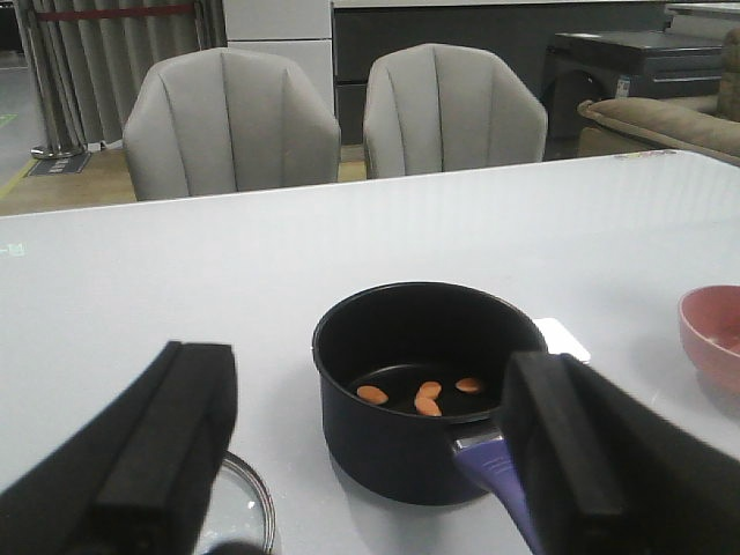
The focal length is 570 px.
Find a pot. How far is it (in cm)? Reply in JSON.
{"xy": [394, 338], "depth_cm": 50.1}
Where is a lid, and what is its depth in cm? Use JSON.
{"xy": [239, 515], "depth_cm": 38.4}
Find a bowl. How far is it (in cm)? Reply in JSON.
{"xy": [708, 309], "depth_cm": 52.5}
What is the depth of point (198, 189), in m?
1.375
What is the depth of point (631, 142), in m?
1.825
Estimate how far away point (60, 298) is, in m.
0.650
